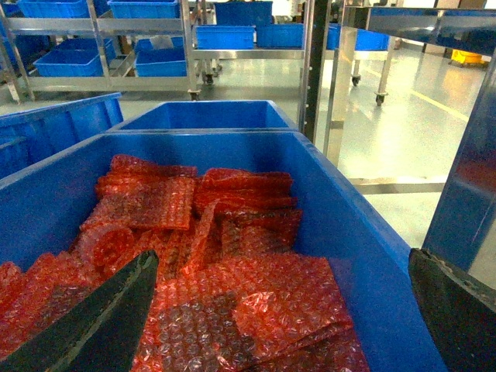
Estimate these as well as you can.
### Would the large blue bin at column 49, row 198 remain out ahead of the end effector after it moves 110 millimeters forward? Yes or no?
yes

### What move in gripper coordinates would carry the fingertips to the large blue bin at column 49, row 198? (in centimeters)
Go 25.1 centimeters to the left, 11.6 centimeters down and 23.1 centimeters forward.

